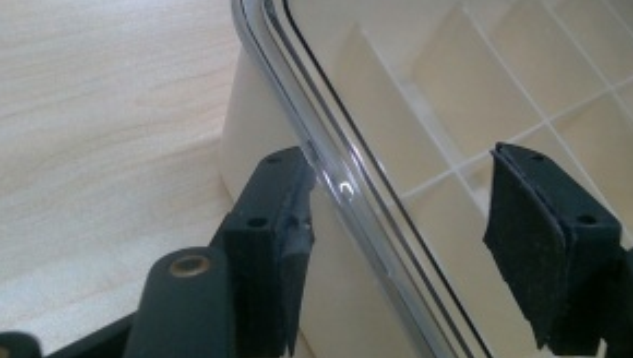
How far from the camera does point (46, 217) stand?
0.16 m

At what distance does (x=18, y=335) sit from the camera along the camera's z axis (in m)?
0.06

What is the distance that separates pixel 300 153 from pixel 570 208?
0.166 ft

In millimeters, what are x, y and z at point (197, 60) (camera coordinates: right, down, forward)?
(-49, -50, 199)

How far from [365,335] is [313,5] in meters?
0.09

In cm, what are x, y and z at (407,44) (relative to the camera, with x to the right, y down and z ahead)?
(3.6, -5.4, 18.5)

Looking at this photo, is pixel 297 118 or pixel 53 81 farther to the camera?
pixel 53 81

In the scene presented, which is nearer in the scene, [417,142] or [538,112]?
[417,142]

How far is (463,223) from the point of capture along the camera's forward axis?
0.15m

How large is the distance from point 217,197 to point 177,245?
0.02 m

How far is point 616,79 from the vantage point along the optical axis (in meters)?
0.21

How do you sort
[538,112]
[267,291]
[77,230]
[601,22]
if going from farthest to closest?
1. [601,22]
2. [538,112]
3. [77,230]
4. [267,291]

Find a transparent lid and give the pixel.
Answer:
(505, 22)

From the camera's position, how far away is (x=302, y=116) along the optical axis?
0.295 ft

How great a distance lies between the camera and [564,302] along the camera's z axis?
0.07 m

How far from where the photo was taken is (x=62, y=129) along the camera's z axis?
0.17 m

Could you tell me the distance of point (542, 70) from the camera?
201 millimetres

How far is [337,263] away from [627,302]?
0.06 metres
